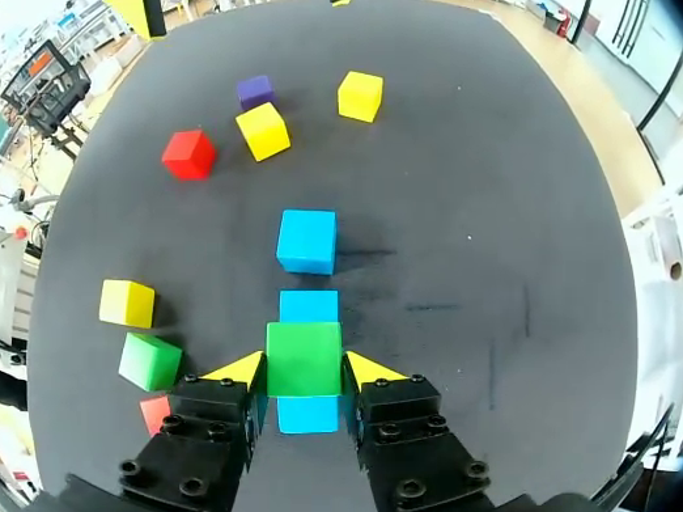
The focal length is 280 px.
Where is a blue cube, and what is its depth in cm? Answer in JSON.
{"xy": [308, 231], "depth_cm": 15.4}
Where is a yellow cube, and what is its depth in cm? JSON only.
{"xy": [261, 123], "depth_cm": 18.7}
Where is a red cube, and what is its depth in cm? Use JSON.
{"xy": [189, 159], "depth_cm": 18.6}
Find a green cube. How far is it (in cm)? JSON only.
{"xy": [301, 350], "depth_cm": 10.5}
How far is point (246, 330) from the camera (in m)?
0.169
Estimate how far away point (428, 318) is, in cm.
15.8
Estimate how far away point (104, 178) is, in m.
0.237
